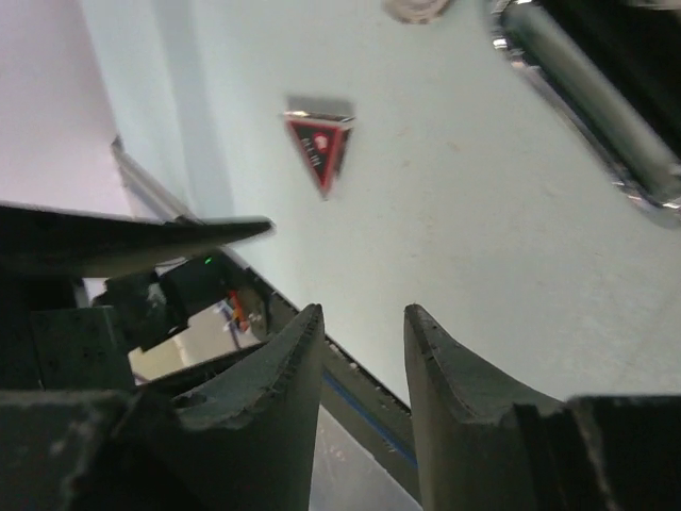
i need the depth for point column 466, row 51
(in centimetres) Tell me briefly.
Depth: 20.9 cm.
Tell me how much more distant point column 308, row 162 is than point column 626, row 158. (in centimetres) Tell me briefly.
15.9 cm.
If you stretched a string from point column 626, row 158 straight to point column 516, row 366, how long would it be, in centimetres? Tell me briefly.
Straight line: 14.6 cm.
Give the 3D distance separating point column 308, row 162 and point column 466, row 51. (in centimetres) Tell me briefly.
They're about 15.1 cm apart.
